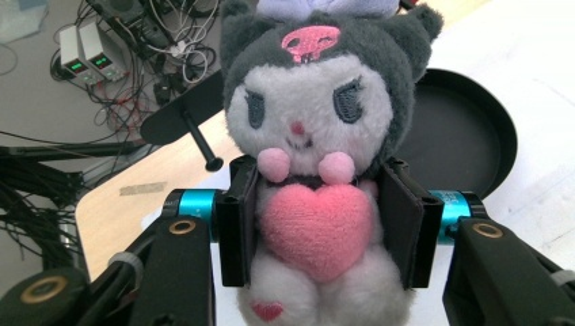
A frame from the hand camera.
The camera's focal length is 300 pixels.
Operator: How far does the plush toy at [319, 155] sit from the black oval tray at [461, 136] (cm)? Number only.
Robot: 28.6
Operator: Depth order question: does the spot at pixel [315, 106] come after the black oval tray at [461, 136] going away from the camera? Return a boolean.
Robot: False
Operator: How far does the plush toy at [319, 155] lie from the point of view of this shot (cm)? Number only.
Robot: 8.4
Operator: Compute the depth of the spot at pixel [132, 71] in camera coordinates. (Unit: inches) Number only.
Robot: 50.7
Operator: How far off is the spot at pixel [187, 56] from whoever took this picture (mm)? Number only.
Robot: 1253
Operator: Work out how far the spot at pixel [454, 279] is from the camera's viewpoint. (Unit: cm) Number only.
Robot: 7.1
